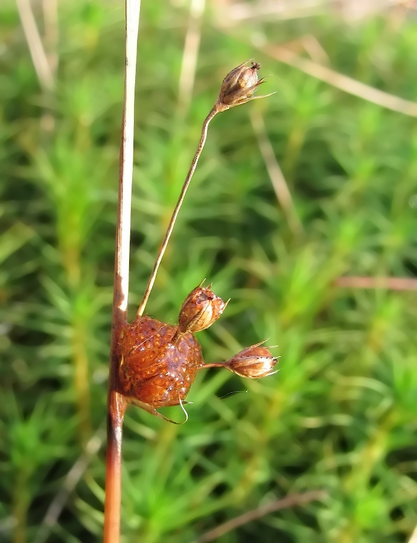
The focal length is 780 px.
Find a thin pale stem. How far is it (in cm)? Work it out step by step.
Location: (176, 211)
Endpoints: (138, 316), (216, 104)
Size in pixels = sqrt((216 - 138)^2 + (316 - 104)^2) = 226 px
Physical size: about 1.4 cm
Depth = focal length * physical size / size in pixels = 780 * 1.4 / 226 = 4.8 cm
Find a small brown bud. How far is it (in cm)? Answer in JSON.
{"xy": [239, 85], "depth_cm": 4.7}
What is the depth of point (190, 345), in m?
0.05
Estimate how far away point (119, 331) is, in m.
0.05
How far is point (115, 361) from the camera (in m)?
0.05
